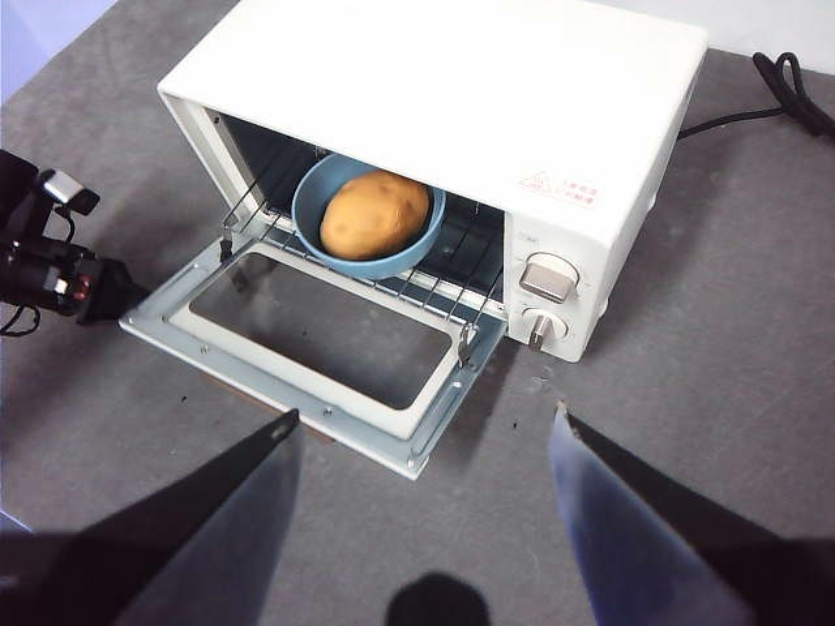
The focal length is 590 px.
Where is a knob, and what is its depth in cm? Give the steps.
Location: (547, 277)
Opposite edges: (526, 267), (576, 288)
Size in the image = √((576 - 526)² + (288 - 267)²) = 54 px
Actual size ≈ 3.5 cm
Distance from the camera = focal length × actual size / size in the image = 590 × 3.5 / 54 = 38.2 cm
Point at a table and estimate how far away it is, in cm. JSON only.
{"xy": [729, 393], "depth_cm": 49.7}
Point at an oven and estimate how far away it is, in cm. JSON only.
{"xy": [442, 157], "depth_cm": 38.1}
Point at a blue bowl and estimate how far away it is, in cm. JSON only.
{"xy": [372, 269], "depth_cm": 42.1}
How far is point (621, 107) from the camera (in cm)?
38.9
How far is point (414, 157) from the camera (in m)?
0.383
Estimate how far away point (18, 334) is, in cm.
58.4
